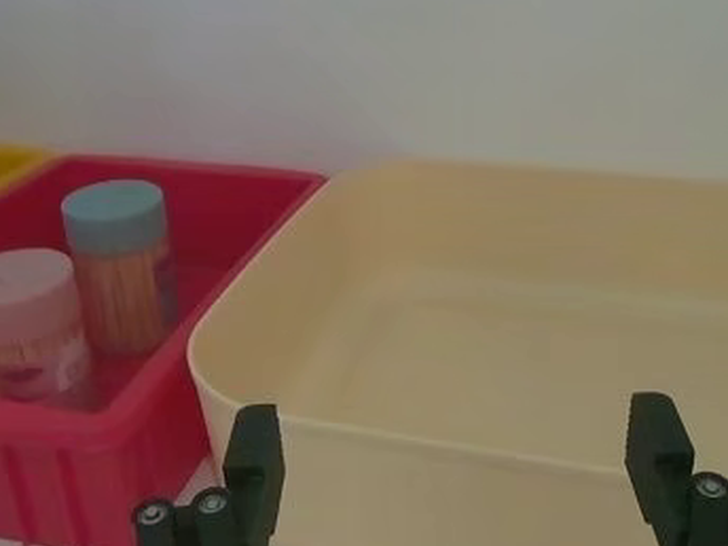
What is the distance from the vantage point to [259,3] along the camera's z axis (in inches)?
18.63

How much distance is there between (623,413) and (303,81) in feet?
0.844

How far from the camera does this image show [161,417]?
12.54 inches

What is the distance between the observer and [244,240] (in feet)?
1.666

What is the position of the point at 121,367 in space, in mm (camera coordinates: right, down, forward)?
(-124, 48, 439)

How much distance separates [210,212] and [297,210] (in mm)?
100

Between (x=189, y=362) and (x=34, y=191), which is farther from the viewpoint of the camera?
(x=34, y=191)

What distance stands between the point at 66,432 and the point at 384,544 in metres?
0.114

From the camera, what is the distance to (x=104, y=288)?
1.396ft

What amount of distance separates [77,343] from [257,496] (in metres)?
0.240

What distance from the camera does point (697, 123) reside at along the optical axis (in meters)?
0.439

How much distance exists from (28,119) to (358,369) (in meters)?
0.287

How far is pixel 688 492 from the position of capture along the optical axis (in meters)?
0.145

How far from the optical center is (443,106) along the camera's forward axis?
18.60 inches

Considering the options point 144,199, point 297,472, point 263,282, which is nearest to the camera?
point 297,472

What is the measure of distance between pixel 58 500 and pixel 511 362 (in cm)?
22.6

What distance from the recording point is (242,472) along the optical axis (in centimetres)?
15.6

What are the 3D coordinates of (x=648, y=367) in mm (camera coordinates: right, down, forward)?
(148, 49, 429)

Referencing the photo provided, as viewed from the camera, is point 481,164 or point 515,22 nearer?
point 515,22

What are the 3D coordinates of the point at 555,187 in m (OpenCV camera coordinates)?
(0.109, -0.049, 0.467)

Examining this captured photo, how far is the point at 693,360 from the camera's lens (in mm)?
431

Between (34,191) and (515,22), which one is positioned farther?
(34,191)

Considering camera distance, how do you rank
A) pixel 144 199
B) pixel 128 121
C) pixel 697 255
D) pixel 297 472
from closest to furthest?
pixel 297 472 < pixel 144 199 < pixel 697 255 < pixel 128 121
